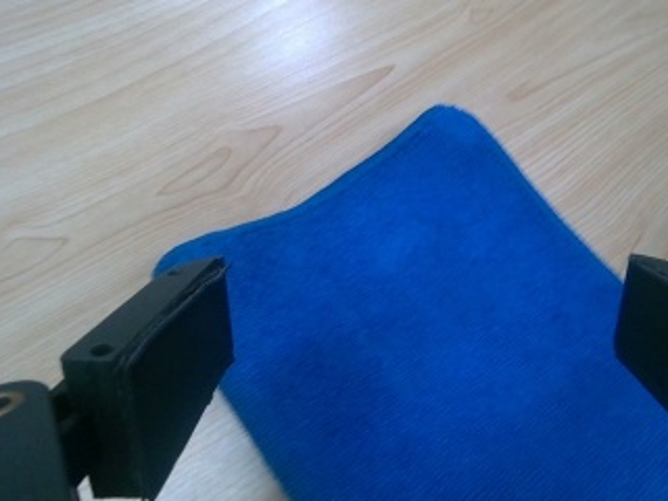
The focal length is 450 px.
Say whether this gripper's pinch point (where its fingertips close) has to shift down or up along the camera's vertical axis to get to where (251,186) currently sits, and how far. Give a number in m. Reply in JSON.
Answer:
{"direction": "up", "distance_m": 0.035}

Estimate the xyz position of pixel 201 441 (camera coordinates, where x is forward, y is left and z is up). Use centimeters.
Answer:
(15.0, 4.3, -6.2)

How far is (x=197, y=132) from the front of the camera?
0.212 m

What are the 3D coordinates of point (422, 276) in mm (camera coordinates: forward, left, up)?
(173, -35, -10)

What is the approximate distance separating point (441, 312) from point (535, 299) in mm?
38

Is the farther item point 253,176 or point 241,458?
point 253,176

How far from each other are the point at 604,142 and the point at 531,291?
0.333 ft

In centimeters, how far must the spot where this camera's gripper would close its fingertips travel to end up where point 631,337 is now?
4.9

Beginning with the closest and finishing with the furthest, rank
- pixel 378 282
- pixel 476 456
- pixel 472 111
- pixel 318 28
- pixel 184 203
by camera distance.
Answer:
pixel 476 456 < pixel 378 282 < pixel 184 203 < pixel 472 111 < pixel 318 28

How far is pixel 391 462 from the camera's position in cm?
14.3

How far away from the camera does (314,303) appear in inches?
6.65

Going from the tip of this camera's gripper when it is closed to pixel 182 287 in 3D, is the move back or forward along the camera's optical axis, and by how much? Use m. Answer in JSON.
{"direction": "back", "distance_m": 0.027}

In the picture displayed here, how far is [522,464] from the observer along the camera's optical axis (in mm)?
143

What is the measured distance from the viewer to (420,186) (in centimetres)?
19.1

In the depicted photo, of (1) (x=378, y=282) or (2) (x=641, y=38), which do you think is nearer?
(1) (x=378, y=282)

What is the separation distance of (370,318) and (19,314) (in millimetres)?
125

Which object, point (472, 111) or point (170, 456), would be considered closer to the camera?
point (170, 456)

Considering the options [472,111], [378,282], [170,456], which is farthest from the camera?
[472,111]

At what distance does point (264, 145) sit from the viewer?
0.686ft

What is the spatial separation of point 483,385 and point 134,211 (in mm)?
151

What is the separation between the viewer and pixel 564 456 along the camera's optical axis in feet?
0.473

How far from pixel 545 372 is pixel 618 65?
193 mm

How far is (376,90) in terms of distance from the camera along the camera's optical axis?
0.746 ft

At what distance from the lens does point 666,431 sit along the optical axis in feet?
0.483

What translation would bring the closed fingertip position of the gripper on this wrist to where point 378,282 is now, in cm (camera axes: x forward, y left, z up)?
(6.0, 0.2, -0.5)

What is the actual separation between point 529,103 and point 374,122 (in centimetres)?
8.4

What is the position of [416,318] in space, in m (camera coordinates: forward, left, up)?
(0.166, -0.031, -0.025)
